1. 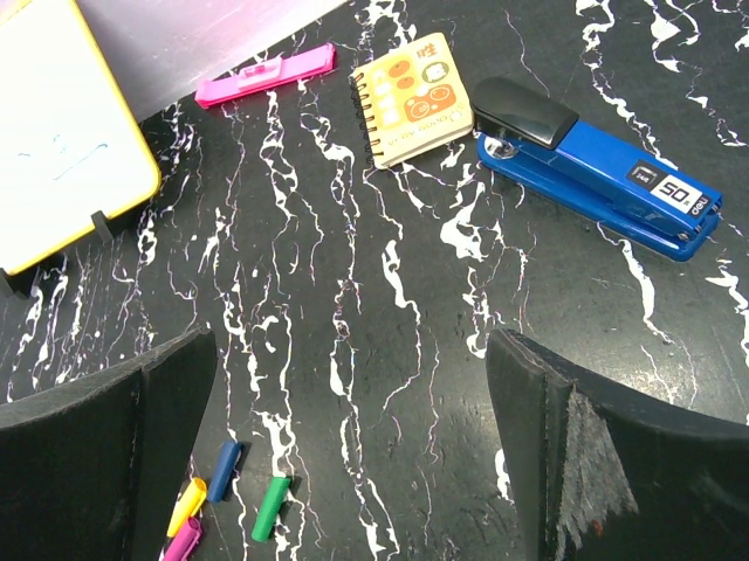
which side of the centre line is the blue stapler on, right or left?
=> right
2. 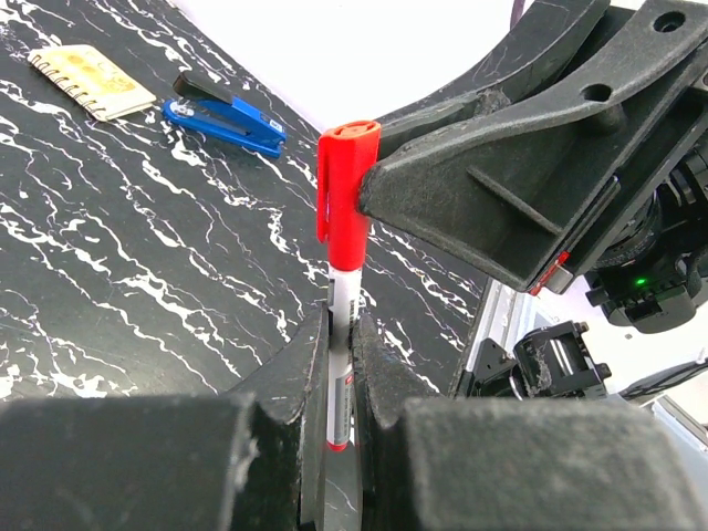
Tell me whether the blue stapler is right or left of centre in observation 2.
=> left
